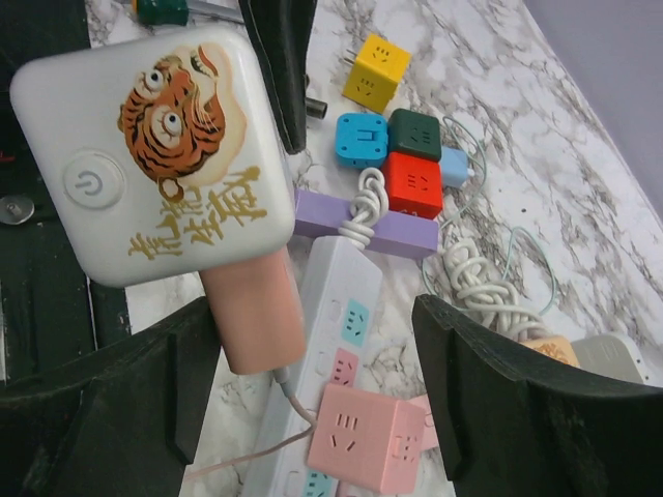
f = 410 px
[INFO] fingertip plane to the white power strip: 10.7 centimetres
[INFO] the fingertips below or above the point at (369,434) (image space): above
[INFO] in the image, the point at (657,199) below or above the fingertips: above
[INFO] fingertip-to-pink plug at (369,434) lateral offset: 2.9 centimetres to the right
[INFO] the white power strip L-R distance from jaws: 1.1 centimetres to the right
